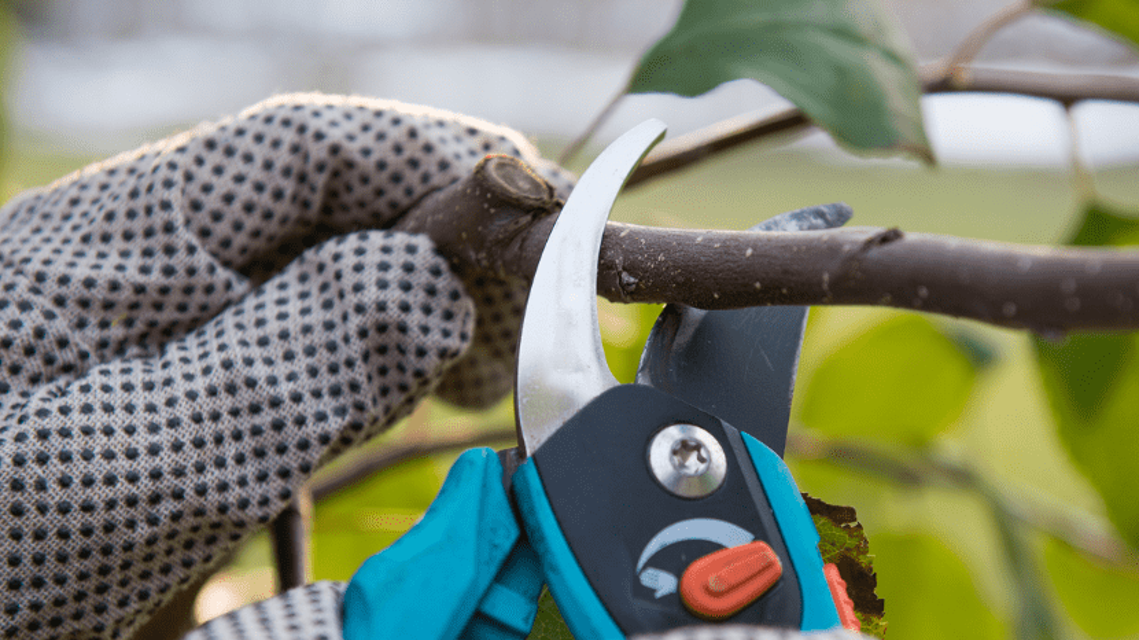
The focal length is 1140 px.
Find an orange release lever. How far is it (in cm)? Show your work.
Position in the image: (729, 580)
Edge pixels: (681, 603), (778, 558)
Size in the image = sqrt((778 - 681)^2 + (603 - 558)^2) = 107 px
True size: about 1.7 cm
Distance from the camera = focal length * true size / size in the image = 1140 * 1.7 / 107 = 18.1 cm
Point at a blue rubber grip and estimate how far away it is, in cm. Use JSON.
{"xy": [430, 581], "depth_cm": 17.8}
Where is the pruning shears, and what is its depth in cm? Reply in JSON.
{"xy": [611, 484], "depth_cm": 18.8}
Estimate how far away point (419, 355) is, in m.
0.221
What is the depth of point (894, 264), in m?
0.166
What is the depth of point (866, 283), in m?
0.169
